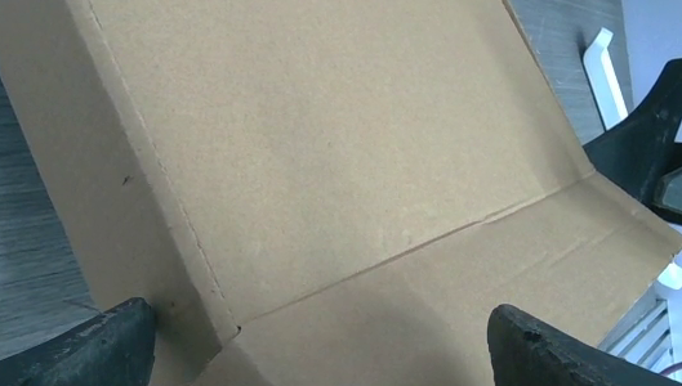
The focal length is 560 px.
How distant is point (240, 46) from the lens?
0.181 meters

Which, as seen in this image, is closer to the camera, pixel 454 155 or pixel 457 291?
pixel 457 291

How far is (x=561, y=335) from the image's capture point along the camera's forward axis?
0.109 meters

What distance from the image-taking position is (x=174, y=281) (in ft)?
0.446

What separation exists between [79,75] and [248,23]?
0.060 m

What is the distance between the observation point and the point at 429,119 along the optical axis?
23.0cm

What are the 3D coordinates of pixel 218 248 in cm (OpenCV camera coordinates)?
(-3.1, 1.4, 13.8)

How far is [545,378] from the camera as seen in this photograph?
4.15 inches

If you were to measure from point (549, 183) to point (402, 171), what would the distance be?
0.102m

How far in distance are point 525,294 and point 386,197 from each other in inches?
2.45

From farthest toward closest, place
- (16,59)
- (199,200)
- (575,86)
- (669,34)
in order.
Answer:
(669,34), (575,86), (16,59), (199,200)

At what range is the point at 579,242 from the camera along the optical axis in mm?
246

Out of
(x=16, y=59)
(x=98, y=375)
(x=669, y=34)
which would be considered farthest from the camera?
(x=669, y=34)

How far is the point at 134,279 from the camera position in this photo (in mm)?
148

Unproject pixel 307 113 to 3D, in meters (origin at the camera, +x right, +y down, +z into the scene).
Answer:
(-0.011, -0.026, 0.186)

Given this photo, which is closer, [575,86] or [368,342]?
[368,342]

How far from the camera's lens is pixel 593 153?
34.4 centimetres

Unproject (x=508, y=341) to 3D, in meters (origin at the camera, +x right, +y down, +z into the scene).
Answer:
(0.039, 0.034, 0.127)

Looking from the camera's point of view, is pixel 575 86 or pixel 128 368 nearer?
pixel 128 368

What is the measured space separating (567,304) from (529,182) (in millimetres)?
70

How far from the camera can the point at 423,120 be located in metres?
0.227

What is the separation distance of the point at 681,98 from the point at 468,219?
0.221m

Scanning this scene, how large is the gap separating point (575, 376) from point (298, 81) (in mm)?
131
